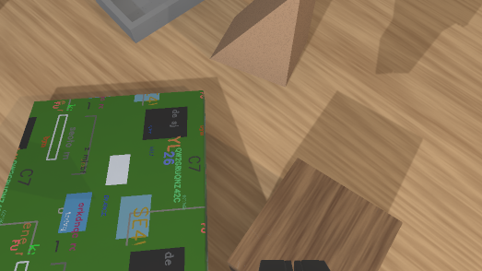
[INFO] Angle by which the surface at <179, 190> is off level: 12 deg
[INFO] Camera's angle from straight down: 26 deg
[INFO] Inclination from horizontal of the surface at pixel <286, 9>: 90 deg
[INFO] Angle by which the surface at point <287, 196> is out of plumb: 90 deg
